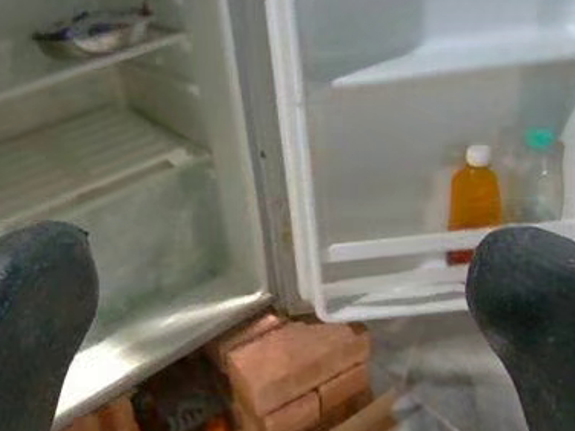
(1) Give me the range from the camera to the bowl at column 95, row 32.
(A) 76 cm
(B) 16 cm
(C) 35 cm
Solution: A
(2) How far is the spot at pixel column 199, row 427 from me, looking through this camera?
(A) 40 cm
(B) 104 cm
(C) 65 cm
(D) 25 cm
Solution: B
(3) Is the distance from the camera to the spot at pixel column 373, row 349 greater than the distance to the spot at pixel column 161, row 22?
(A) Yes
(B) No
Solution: A
